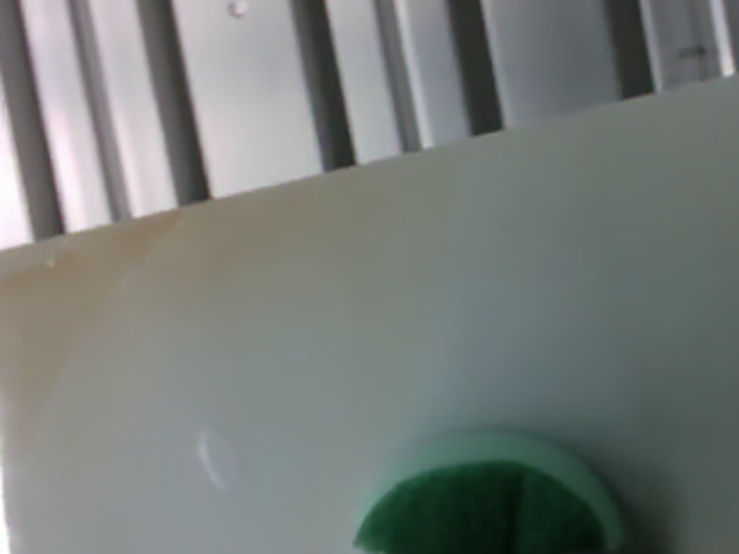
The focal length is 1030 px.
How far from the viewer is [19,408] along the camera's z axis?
28.9 centimetres

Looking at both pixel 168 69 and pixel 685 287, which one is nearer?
pixel 685 287

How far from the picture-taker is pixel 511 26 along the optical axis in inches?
10.34

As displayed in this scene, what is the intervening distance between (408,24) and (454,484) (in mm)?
123

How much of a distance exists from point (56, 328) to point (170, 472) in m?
0.048

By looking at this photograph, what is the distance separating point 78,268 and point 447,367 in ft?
0.328

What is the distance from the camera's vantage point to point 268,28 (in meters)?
0.274

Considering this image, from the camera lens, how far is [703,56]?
0.834ft

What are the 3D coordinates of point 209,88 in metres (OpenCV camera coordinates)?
(-0.041, -0.049, 0.277)

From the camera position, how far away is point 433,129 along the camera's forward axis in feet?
0.876

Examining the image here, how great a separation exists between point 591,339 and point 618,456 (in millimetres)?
31

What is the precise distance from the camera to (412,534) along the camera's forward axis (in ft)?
0.647

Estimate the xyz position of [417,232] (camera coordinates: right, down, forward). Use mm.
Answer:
(12, -12, 268)

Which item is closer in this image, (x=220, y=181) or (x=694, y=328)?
(x=694, y=328)

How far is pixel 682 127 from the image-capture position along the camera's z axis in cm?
25.5

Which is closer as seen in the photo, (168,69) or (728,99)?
(728,99)

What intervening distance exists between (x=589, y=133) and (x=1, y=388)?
0.169 metres

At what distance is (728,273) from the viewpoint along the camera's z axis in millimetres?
254

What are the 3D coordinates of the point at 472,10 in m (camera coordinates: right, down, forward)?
(0.026, -0.068, 0.264)

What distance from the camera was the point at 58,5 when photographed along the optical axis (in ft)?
0.929

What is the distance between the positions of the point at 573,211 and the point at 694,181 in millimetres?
32
